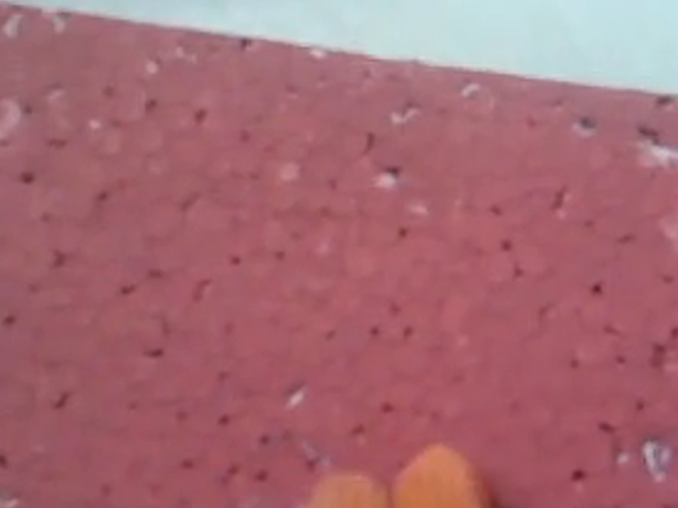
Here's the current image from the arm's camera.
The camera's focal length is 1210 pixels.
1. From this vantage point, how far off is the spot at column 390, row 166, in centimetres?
12.3cm
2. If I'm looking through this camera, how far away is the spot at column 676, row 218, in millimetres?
122mm
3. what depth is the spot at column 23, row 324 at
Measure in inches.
4.9in
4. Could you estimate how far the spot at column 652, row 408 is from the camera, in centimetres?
12.0cm
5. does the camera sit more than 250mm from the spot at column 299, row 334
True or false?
false
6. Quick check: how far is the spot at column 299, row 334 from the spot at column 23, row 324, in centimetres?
2.7cm
